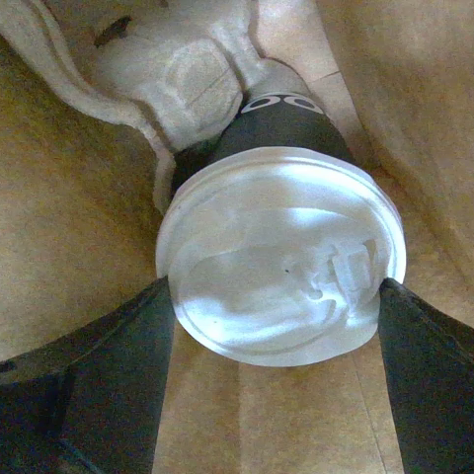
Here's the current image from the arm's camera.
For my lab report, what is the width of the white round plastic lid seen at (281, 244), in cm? 8.4 centimetres
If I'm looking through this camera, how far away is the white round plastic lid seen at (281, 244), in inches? 5.5 inches
